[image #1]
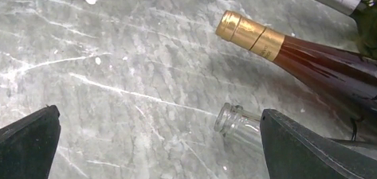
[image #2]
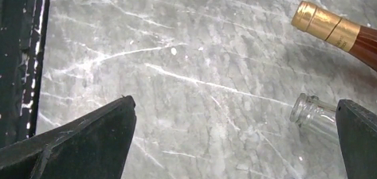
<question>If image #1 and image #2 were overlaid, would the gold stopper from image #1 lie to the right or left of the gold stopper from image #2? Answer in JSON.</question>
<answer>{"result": "left"}</answer>
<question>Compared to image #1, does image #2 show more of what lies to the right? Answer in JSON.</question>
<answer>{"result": "no"}</answer>
